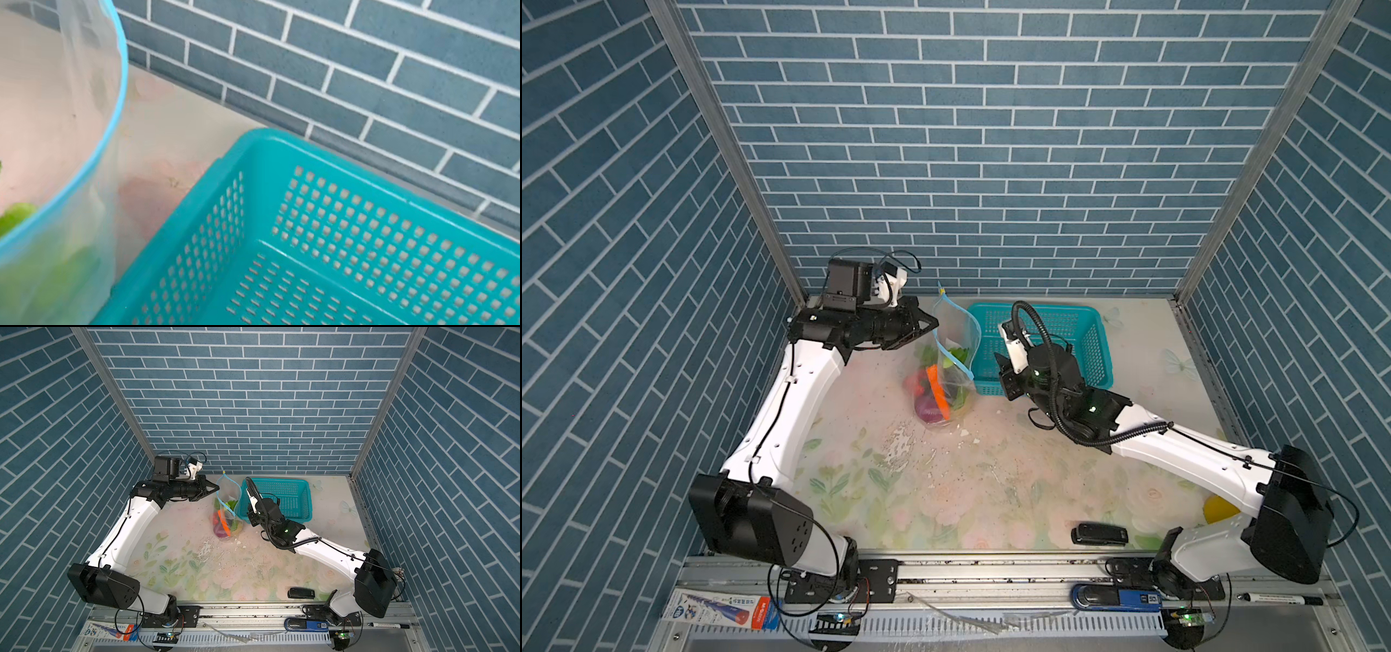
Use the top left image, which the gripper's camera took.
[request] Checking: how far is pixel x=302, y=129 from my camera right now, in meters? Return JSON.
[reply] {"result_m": 0.596}
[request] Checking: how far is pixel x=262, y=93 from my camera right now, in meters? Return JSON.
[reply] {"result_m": 0.587}
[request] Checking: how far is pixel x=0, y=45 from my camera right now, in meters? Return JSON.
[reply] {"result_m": 0.571}
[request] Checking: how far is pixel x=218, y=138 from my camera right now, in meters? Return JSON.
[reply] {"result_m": 0.534}
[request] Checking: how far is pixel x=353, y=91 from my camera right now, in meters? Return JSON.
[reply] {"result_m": 0.536}
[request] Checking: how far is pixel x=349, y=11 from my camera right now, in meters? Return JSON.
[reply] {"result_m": 0.483}
